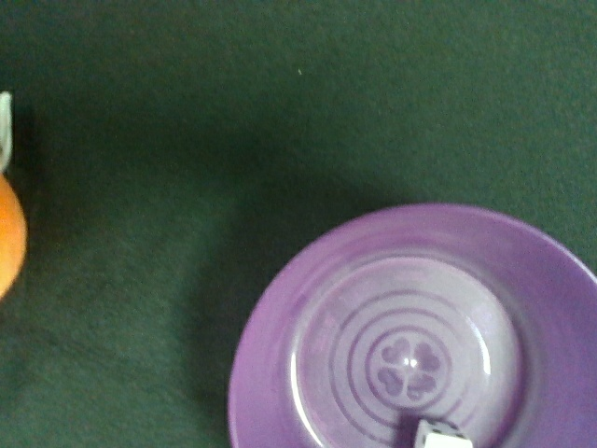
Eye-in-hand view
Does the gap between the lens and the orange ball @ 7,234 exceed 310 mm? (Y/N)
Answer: N.
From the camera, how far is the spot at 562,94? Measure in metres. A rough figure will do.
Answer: Approximately 0.20 m.
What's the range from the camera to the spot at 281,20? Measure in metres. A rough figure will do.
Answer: Approximately 0.21 m.
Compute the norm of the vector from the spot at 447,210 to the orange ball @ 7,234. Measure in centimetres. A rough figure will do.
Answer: Approximately 14 cm.
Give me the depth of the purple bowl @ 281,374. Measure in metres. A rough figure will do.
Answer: Approximately 0.20 m.
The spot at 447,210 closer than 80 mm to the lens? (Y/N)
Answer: N.
